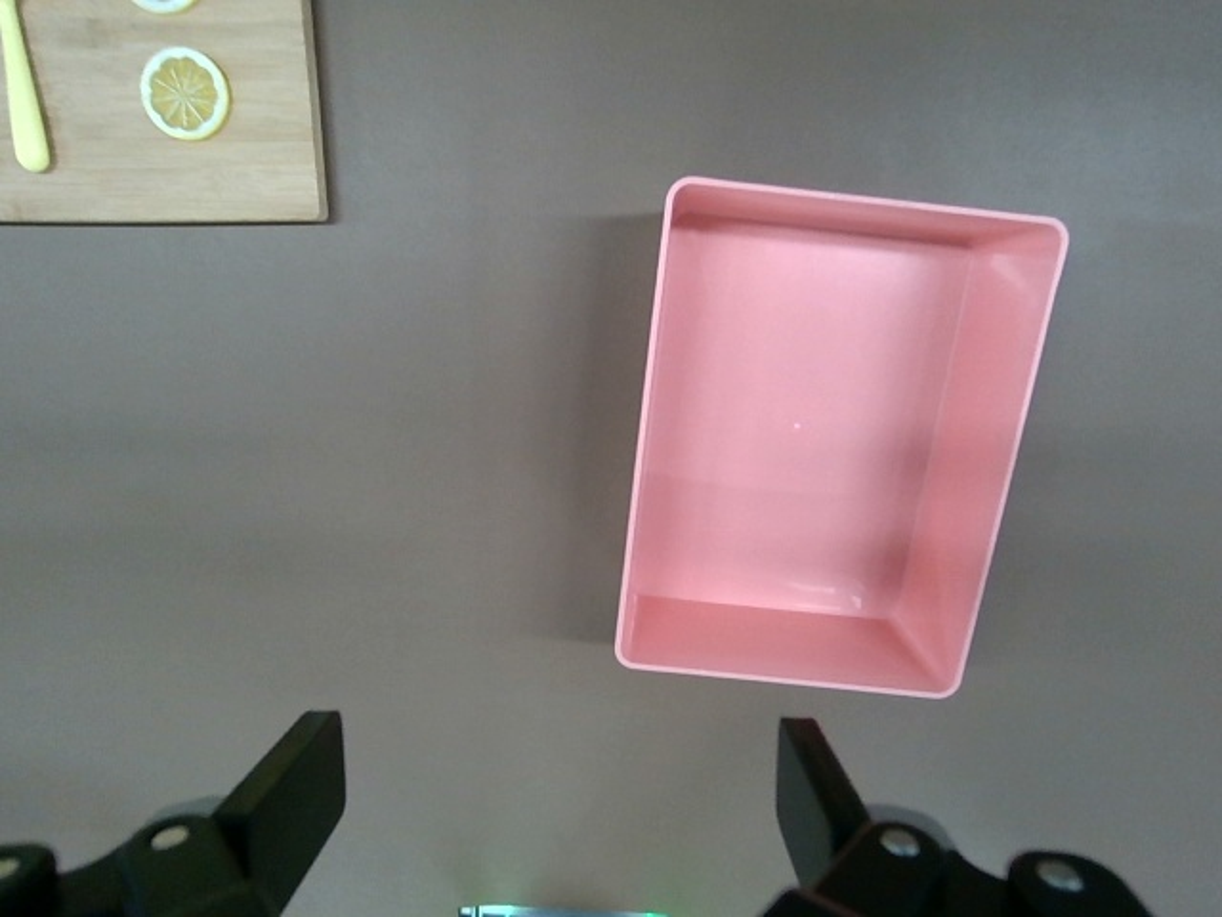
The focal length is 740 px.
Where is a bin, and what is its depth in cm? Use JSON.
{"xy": [995, 459], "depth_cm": 48.5}
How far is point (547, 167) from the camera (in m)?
0.528
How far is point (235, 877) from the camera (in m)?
0.092
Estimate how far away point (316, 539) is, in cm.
60.0
